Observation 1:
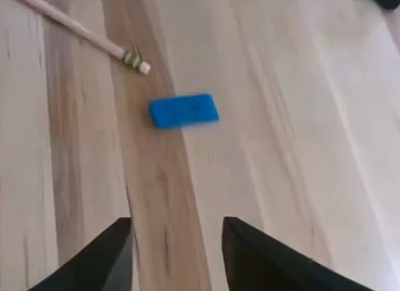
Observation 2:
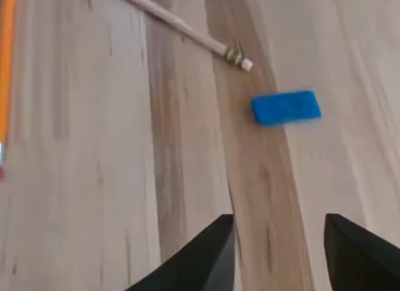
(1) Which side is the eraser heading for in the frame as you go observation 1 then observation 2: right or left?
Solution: right
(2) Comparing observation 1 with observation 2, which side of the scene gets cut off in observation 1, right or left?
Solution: left
